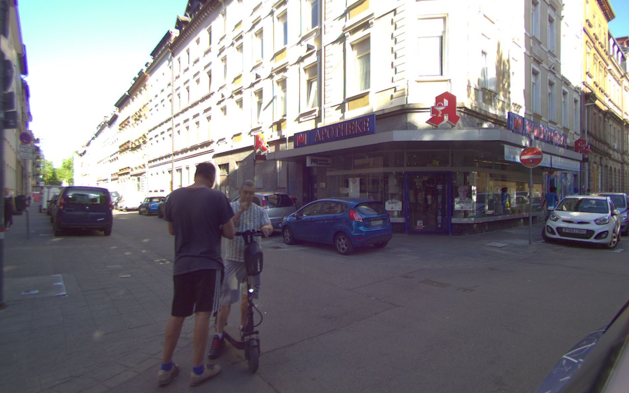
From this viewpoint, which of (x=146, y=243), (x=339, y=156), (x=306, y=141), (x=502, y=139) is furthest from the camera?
(x=339, y=156)

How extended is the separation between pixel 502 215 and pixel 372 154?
5568mm

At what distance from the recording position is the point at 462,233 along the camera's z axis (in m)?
11.8

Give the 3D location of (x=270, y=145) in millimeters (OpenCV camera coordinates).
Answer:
(-2445, -2733, 18304)

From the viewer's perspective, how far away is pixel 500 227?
13407mm

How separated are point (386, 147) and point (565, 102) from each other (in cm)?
1498

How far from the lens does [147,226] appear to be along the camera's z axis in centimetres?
1573

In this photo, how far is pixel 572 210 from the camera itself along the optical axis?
10143 mm

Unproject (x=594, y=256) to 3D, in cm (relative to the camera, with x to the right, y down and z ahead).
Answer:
(673, 138, 807)

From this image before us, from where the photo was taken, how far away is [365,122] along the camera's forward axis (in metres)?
10.9

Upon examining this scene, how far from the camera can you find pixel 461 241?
33.5ft

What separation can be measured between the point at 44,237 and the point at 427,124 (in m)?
13.6

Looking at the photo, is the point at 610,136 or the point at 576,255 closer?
the point at 576,255

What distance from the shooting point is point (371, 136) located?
1061 cm

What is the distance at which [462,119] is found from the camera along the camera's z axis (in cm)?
1128

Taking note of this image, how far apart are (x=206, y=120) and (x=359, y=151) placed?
16601mm

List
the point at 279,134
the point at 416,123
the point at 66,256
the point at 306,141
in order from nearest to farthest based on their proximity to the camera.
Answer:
the point at 66,256 < the point at 416,123 < the point at 306,141 < the point at 279,134

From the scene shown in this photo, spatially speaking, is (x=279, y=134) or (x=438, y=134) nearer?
(x=438, y=134)

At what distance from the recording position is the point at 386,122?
12.1 meters

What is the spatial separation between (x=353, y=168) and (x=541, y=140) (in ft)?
24.7

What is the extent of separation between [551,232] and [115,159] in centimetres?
6231

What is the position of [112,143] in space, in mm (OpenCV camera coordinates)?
(-36075, -9125, 58173)

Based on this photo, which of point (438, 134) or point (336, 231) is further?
point (438, 134)
